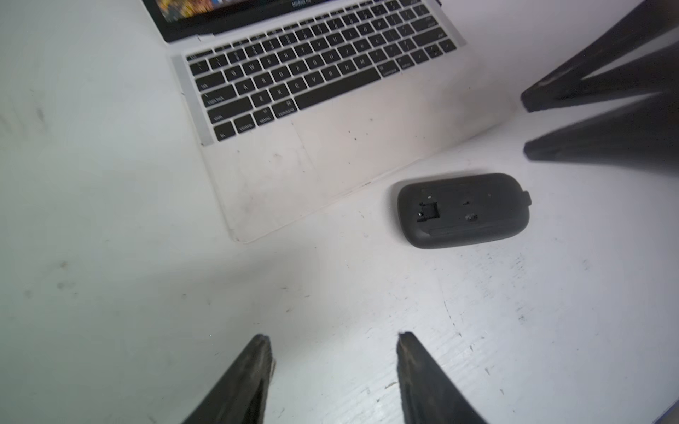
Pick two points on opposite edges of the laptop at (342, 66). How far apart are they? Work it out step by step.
True span: about 30.0 cm
Opposite edges: (192, 122), (453, 25)
Apparent span = sqrt((453 - 192)^2 + (122 - 25)^2) = 278 px
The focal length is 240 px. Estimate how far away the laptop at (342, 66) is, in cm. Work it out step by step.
Depth = focal length * true span / apparent span = 240 * 30.0 / 278 = 25.9 cm
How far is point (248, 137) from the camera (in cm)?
22.0
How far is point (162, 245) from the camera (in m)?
0.20
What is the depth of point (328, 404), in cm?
17.2
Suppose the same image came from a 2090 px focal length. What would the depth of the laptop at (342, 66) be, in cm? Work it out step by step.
Depth = focal length * true span / apparent span = 2090 * 30.0 / 278 = 225.5 cm
